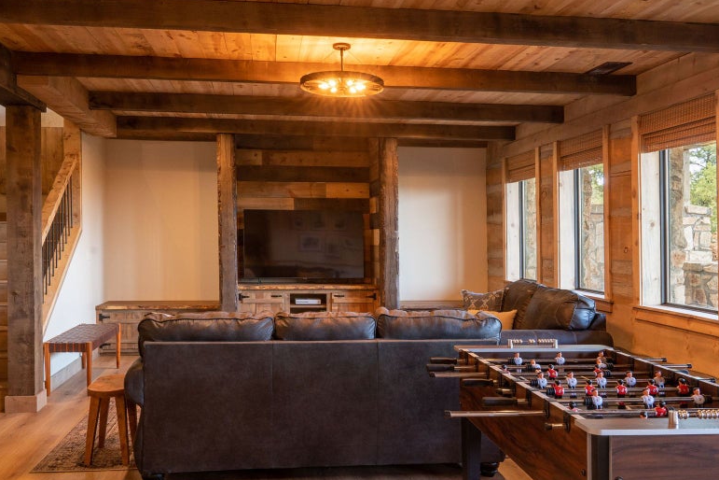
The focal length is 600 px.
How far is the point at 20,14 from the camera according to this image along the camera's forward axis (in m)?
3.11

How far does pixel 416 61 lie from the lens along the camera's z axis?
181 inches

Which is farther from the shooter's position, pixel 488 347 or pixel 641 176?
pixel 641 176

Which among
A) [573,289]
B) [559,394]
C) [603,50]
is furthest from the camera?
[573,289]

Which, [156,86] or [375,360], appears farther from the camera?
[156,86]

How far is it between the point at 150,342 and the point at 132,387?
0.30m

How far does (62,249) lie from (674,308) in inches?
224

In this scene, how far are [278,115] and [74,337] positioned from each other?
9.04 ft

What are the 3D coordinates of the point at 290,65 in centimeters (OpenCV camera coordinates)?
(-53, -133, 457)

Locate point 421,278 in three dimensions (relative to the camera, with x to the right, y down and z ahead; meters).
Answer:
(0.83, 0.52, 8.13)

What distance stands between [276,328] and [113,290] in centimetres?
495

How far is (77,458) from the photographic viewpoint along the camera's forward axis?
3701 millimetres

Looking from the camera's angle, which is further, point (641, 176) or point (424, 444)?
point (641, 176)

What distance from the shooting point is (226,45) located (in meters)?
4.11

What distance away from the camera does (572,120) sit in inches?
237

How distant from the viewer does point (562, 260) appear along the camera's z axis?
6.25 m

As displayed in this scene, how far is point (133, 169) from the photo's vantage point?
7.59m

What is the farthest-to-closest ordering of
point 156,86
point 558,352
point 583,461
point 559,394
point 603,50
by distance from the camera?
point 156,86
point 603,50
point 558,352
point 559,394
point 583,461

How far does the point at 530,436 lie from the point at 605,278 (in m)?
3.68

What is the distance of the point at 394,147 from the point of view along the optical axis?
23.2 ft

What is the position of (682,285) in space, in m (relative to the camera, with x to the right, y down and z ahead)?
(2.48, 0.35, 4.73)

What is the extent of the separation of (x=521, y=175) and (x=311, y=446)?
4.83 metres

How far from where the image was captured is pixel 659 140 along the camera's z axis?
15.5ft
